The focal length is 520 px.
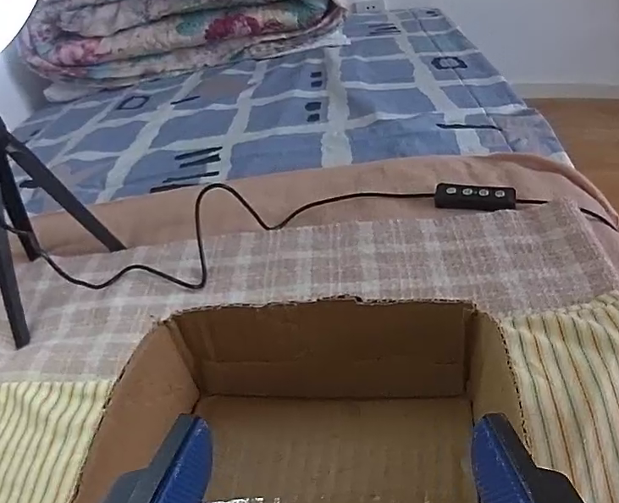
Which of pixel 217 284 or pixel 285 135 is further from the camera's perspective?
pixel 285 135

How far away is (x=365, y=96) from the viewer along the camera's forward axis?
2.402 ft

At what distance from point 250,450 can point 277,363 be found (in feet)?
0.157

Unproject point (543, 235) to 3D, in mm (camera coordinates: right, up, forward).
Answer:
(177, 14, 369)

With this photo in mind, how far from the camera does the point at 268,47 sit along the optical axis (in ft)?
3.368

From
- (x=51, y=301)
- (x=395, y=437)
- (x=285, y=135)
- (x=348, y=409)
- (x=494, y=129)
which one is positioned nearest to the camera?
(x=395, y=437)

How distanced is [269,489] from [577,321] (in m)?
0.203

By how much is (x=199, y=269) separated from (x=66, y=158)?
17.49 inches

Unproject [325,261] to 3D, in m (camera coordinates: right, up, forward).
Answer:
(0.012, -0.007, 0.389)

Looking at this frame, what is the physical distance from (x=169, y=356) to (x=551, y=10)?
1.556m

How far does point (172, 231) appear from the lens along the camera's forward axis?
0.466 m

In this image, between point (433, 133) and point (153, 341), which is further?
point (433, 133)

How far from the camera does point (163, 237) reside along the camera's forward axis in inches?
18.13

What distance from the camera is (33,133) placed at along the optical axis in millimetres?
942

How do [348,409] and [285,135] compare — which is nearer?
[348,409]

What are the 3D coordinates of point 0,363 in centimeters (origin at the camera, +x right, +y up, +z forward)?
(-24.5, -8.3, 35.2)

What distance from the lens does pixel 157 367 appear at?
250mm

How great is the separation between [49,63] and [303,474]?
109.0 cm

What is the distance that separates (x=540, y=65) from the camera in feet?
4.735

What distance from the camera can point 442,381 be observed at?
0.254 metres

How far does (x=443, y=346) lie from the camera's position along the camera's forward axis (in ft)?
0.805

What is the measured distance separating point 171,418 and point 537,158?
41.6cm

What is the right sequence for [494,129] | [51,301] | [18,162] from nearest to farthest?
[18,162], [51,301], [494,129]
